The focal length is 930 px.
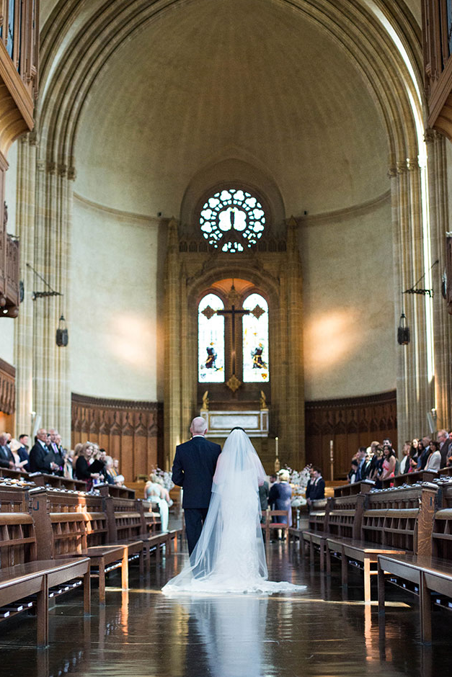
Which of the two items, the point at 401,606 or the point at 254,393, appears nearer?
the point at 401,606

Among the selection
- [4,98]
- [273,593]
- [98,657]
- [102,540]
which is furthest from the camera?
[4,98]

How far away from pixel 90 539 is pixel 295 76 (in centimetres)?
2102

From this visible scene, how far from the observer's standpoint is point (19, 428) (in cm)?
2180

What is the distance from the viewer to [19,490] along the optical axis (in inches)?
256

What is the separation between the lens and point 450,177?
2145cm

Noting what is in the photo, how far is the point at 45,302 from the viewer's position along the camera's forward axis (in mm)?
24121

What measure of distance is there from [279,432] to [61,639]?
23.5 metres

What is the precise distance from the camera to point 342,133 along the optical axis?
28.3 metres

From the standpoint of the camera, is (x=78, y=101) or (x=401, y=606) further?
(x=78, y=101)

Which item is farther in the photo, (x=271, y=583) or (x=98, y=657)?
(x=271, y=583)

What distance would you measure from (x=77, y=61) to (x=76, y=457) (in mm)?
12597

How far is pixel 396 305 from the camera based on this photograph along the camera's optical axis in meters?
24.4

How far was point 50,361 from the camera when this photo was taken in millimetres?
23769

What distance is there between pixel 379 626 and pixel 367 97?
23209 mm

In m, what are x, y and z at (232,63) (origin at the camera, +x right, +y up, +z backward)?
(0.20, 8.38, -28.33)

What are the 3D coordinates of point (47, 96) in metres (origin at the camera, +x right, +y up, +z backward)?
(-4.64, 6.30, -24.24)

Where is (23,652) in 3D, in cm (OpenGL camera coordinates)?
(-104, -161, -474)

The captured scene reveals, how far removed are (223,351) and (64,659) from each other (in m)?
25.5

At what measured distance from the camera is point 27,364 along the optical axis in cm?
2224

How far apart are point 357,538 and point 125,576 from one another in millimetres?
3156

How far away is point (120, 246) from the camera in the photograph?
2909cm

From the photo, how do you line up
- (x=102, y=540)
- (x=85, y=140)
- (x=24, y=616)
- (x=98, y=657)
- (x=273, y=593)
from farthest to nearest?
(x=85, y=140) > (x=102, y=540) > (x=273, y=593) > (x=24, y=616) > (x=98, y=657)
